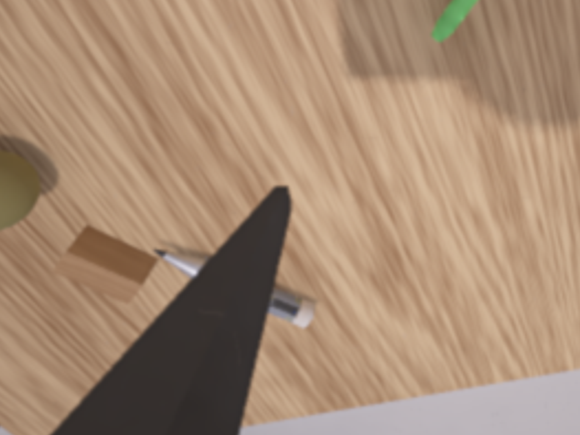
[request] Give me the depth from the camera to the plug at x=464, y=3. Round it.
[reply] 21 centimetres.
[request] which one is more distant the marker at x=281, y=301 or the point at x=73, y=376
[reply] The point at x=73, y=376.
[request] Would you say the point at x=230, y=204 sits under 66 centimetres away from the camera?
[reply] Yes.
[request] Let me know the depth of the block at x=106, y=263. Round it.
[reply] 35 centimetres.
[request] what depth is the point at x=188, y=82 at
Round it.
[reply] 28 centimetres.
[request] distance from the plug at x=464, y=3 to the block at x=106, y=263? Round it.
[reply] 24 centimetres.
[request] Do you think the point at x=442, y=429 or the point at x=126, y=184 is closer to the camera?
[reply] The point at x=126, y=184.
